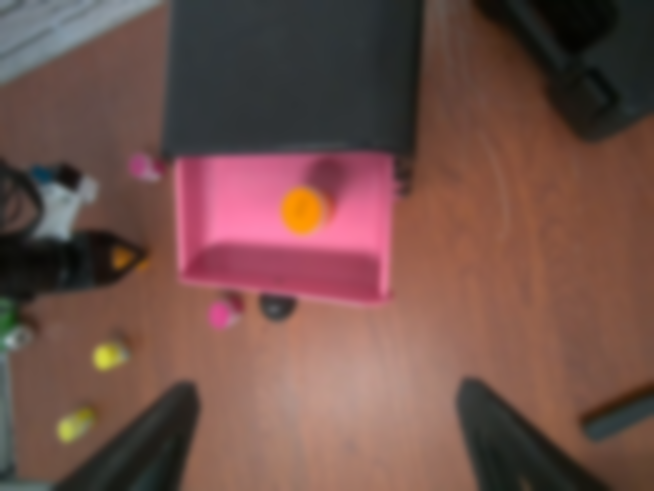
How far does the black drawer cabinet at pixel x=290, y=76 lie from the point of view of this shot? 17.5 centimeters
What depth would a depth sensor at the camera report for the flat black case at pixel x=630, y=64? 21.7 centimeters
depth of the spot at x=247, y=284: 21.4 centimeters
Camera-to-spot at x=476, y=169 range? 30.3 centimeters
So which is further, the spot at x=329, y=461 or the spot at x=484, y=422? the spot at x=329, y=461
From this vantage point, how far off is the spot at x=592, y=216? 27.4 centimeters
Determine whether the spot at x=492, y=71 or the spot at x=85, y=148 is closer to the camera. the spot at x=492, y=71
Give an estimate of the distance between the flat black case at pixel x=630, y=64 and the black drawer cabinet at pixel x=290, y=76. 27.4 centimeters
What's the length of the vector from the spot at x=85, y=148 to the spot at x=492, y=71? 61.7 centimeters
